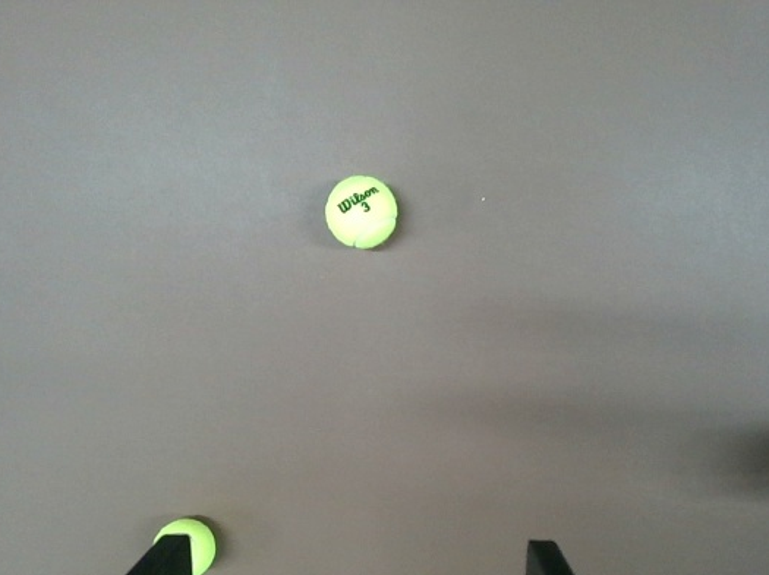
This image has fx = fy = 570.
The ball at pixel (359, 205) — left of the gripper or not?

yes

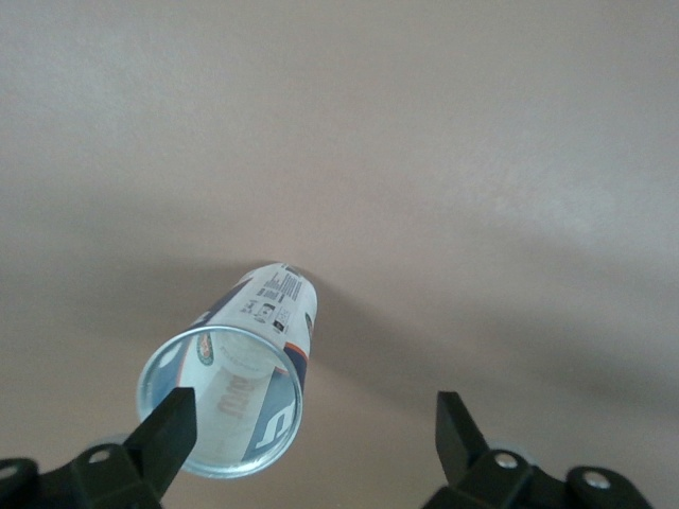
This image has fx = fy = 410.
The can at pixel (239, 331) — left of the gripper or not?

yes

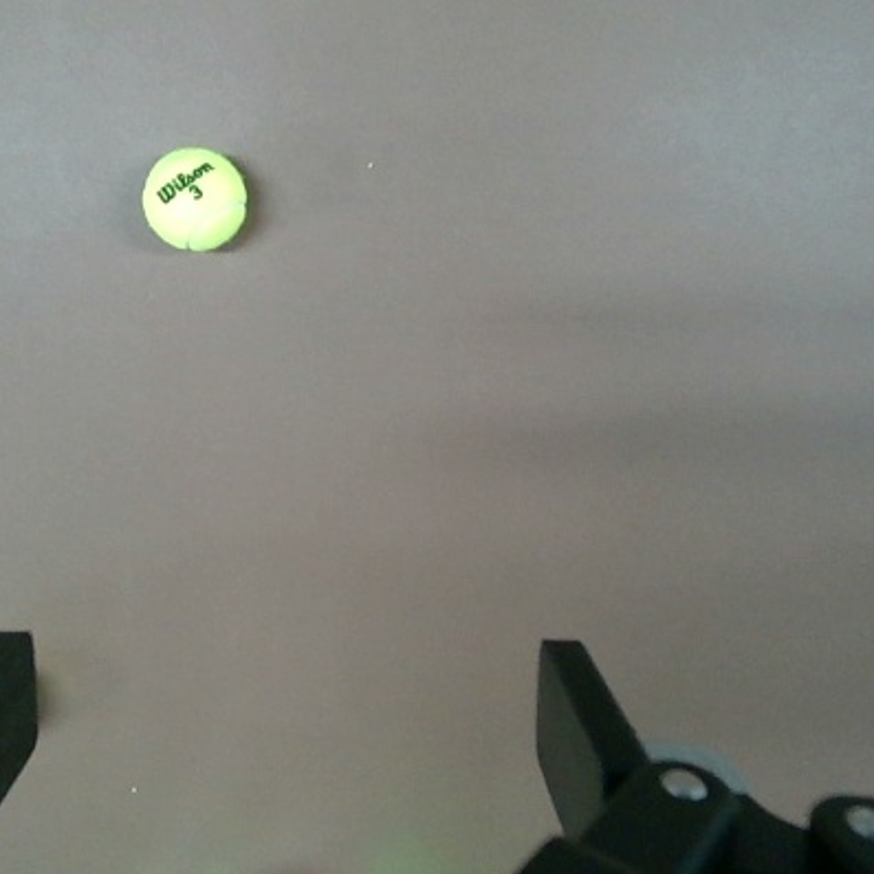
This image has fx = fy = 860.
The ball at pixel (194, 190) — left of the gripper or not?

yes

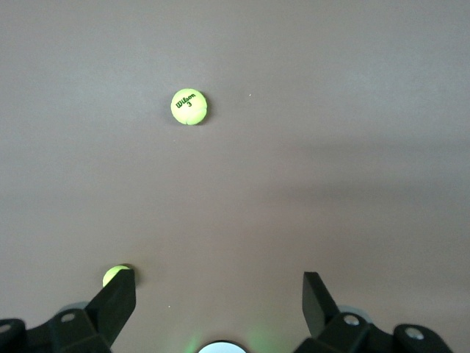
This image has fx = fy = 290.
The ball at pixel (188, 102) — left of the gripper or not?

yes

